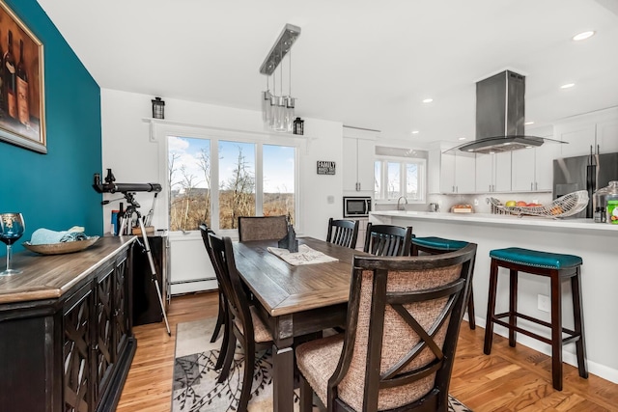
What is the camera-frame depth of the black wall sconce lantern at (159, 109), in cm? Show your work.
Edges: (158, 96), (158, 119)
Real size across the view ≈ 25.8 cm
Apparent size = 119 - 96 = 23 px
Focal length ≈ 280 px
Depth = focal length * real size / apparent size = 280 * 25.8 / 23 = 314.1 cm
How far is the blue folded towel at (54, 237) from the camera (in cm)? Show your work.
Edges: (30, 238), (87, 235)
Real size across the view ≈ 28.5 cm
Apparent size = sqrt((87 - 30)^2 + (238 - 235)^2) = 57 px
Depth = focal length * real size / apparent size = 280 * 28.5 / 57 = 140.0 cm
